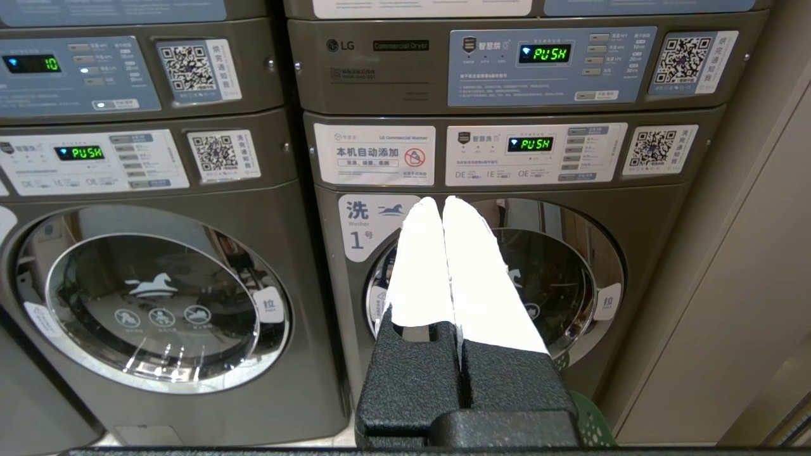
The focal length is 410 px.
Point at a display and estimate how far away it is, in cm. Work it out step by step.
Location: (536, 52)
Edge pixels: (519, 53), (569, 53)
Apparent size = 569 − 519 = 50 px
True size ≈ 6.7 cm
Depth = focal length × true size ÷ apparent size = 410 × 6.7 ÷ 50 = 54.9 cm
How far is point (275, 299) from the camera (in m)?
0.847
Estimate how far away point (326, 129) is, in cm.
62.0
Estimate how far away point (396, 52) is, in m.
0.546
